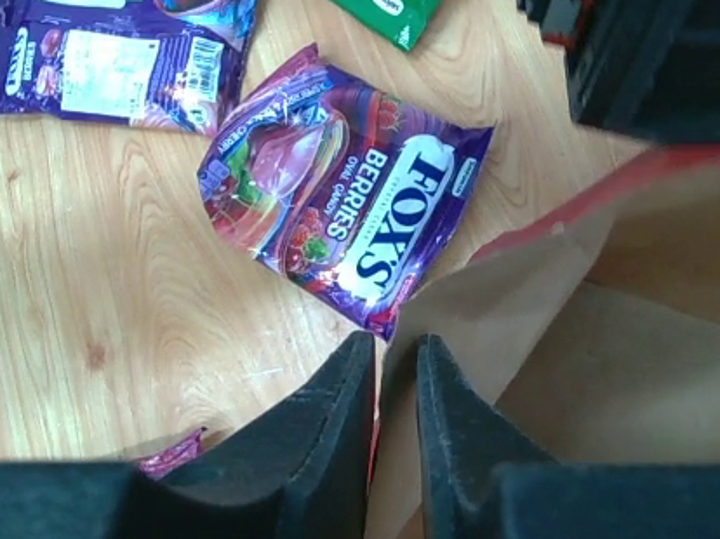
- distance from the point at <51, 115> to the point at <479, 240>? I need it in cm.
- About 28.7 centimeters apart.
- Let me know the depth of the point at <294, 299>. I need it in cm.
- That's 40.1 centimeters.
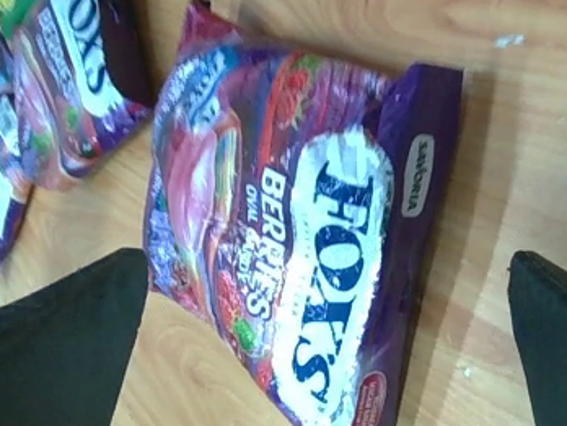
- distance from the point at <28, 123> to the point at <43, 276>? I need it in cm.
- About 11.7 centimeters apart.
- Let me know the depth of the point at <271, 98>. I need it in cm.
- That's 20.7 centimeters.
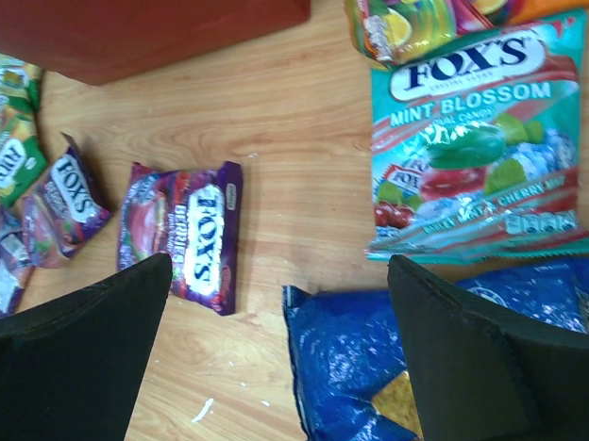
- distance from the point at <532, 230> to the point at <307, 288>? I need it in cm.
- About 16.5 centimeters apart.
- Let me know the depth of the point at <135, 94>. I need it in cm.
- That's 44.1 centimeters.
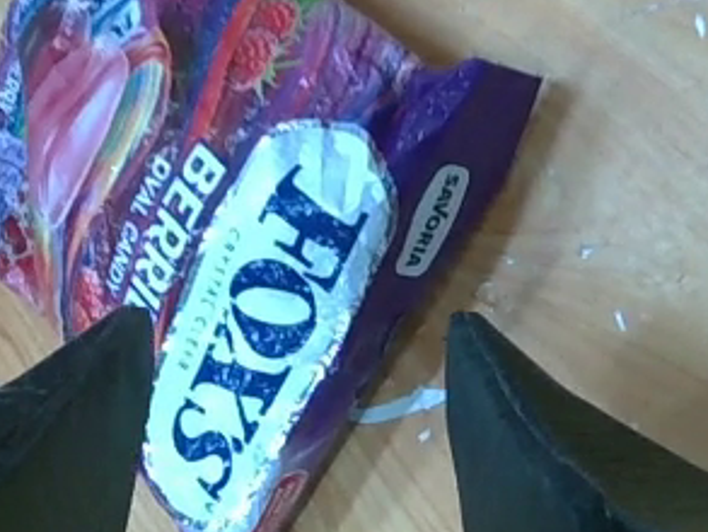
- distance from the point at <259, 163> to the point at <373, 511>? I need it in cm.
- About 8.1 centimeters apart.
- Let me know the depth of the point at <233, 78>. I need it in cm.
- That's 18.9 centimeters.
